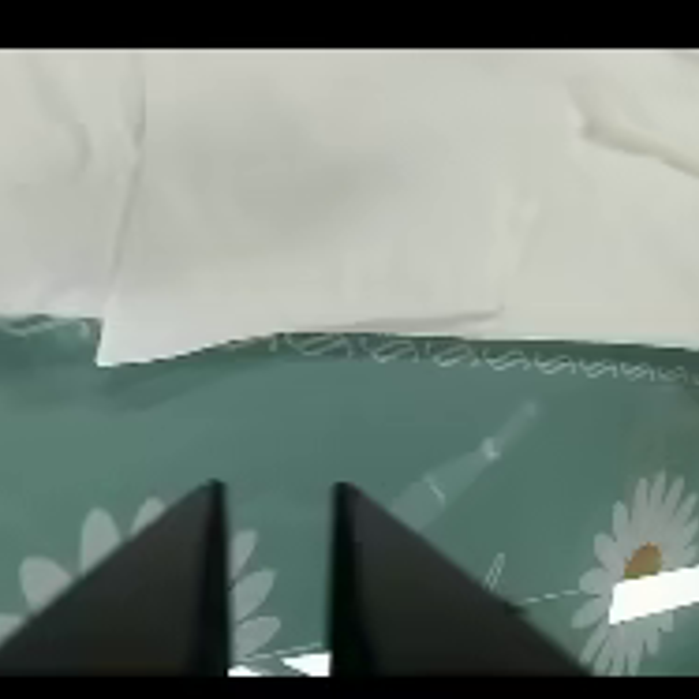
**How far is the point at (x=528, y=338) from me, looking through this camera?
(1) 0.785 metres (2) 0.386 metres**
(2) 0.386 metres

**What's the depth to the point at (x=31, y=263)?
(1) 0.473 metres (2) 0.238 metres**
(2) 0.238 metres

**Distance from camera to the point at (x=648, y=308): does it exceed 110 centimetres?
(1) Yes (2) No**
(2) No

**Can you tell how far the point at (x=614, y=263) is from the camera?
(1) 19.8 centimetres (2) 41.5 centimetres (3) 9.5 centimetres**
(2) 41.5 centimetres

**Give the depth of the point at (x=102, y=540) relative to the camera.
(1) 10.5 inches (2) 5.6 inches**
(1) 10.5 inches

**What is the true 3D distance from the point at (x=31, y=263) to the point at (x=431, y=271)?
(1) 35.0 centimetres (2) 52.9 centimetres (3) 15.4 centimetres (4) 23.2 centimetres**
(3) 15.4 centimetres

